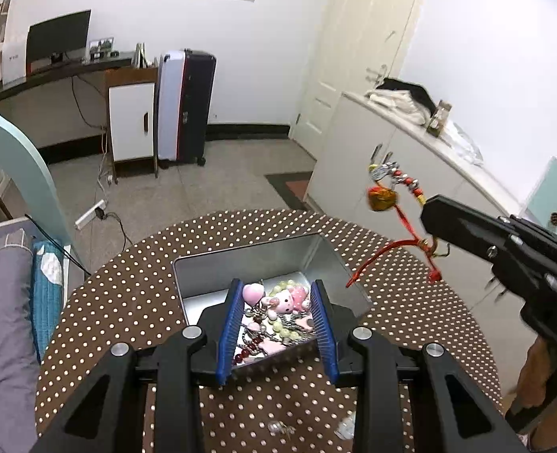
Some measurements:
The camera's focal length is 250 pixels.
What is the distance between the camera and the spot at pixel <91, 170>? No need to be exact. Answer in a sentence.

It's 4 feet away.

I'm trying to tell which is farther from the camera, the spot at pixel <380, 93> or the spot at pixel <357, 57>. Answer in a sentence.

The spot at pixel <357, 57> is further away.

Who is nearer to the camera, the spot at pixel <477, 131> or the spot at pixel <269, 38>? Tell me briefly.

the spot at pixel <477, 131>

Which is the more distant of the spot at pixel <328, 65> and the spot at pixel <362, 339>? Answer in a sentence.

I'd go with the spot at pixel <328, 65>.

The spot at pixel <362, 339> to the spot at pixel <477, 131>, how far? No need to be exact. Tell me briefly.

Straight line: 5 feet.

